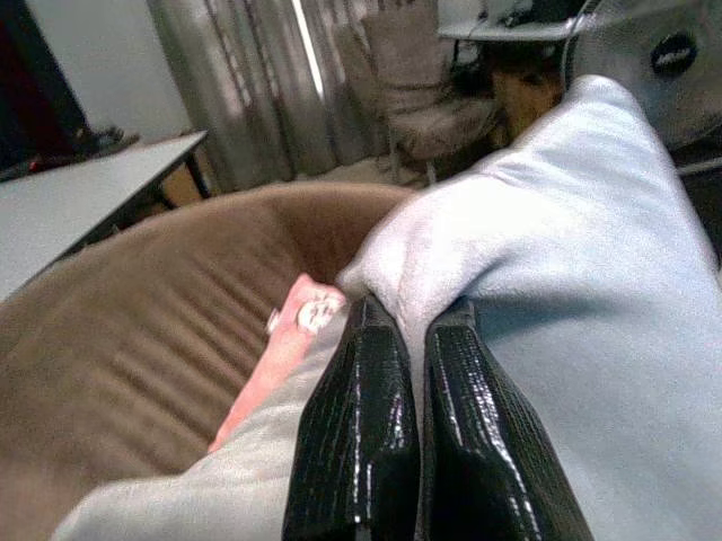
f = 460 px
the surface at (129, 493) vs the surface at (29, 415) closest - The surface at (129, 493).
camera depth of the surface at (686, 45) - 106.4 centimetres.
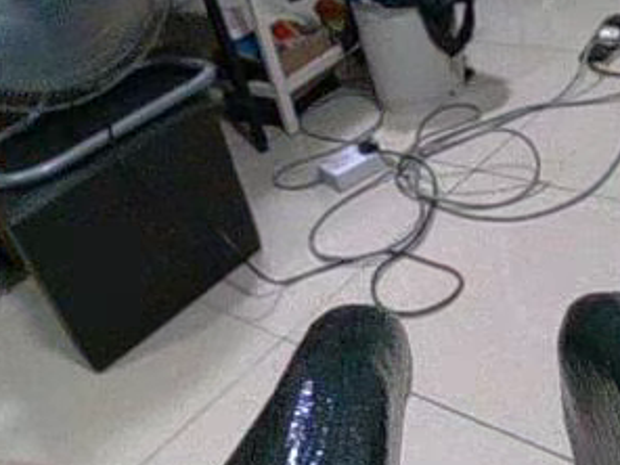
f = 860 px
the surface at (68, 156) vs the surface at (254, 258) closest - The surface at (68, 156).
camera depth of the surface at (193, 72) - 147.3 centimetres.
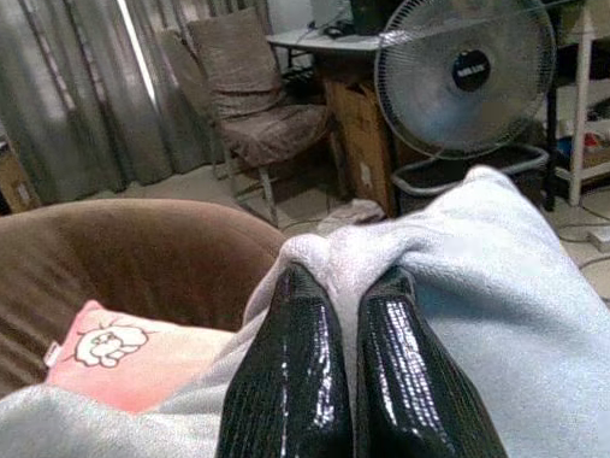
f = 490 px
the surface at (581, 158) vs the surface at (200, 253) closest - The surface at (200, 253).
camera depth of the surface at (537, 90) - 127.0 centimetres.
